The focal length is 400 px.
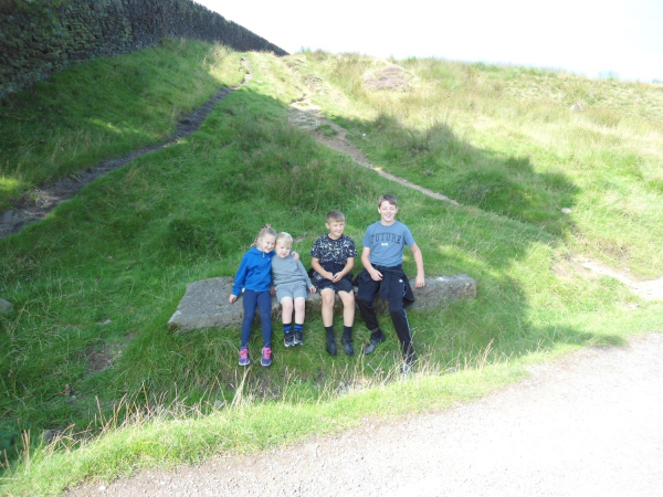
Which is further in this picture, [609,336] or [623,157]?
[623,157]

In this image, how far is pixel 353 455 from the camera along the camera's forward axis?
8.96ft

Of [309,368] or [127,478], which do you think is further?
[309,368]

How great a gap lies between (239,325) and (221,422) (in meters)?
1.61

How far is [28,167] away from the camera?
266 inches

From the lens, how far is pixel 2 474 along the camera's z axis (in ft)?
8.46

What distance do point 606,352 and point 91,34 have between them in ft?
44.4

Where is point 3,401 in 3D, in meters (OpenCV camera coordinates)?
(-3.10, 1.45, 3.77)

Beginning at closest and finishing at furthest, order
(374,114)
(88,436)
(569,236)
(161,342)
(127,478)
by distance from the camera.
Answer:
(127,478), (88,436), (161,342), (569,236), (374,114)

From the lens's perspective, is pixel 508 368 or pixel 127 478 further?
pixel 508 368

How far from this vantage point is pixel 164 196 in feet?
24.5

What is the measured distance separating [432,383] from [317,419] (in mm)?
1094

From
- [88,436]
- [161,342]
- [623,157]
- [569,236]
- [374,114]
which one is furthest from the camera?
[374,114]

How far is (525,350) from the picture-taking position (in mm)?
4492

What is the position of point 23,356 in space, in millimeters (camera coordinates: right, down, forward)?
(-3265, 1143, 4219)

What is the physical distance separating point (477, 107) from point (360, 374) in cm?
1317

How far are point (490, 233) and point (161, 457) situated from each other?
20.3 feet

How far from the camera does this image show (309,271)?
4.94 metres

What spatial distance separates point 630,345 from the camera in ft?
14.4

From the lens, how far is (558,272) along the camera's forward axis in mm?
6641

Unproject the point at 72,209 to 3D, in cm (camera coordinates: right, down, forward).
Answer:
(-416, -63, 639)

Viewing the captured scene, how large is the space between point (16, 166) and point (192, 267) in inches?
142

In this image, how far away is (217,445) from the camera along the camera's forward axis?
9.14 feet
